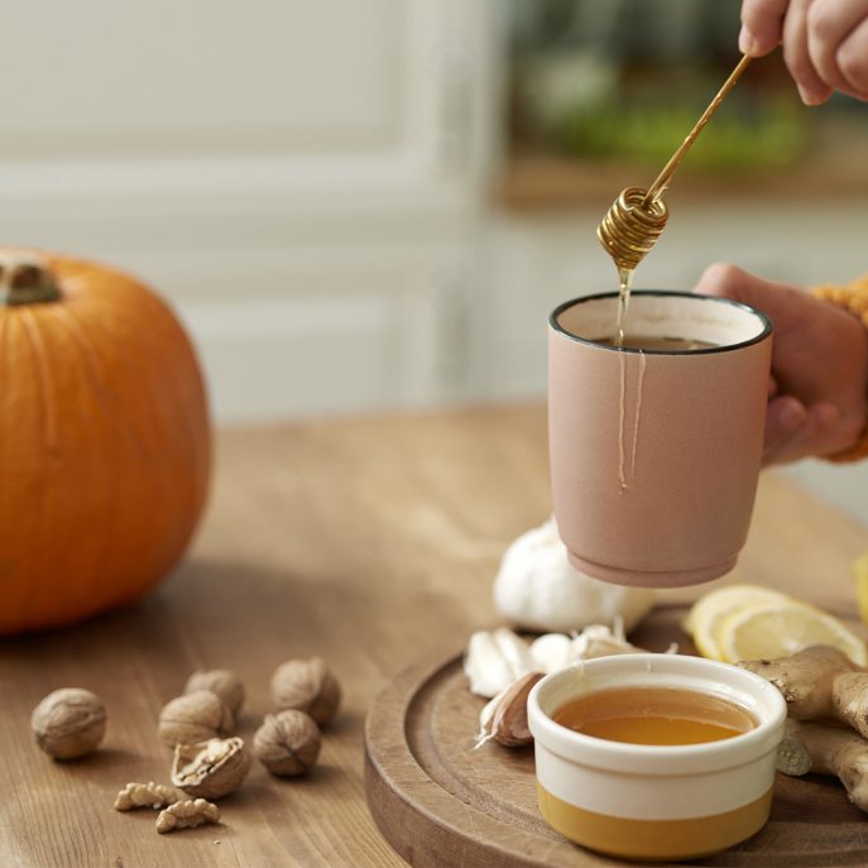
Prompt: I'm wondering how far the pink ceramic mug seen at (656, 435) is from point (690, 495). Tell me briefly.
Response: About 2.7 centimetres, straight-line.

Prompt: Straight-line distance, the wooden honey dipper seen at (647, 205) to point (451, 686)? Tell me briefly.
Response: About 21.2 centimetres, straight-line.

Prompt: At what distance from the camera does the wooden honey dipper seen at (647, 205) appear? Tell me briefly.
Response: It's 87.5 centimetres away.

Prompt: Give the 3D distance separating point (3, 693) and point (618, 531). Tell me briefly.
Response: 28.5 centimetres or so.

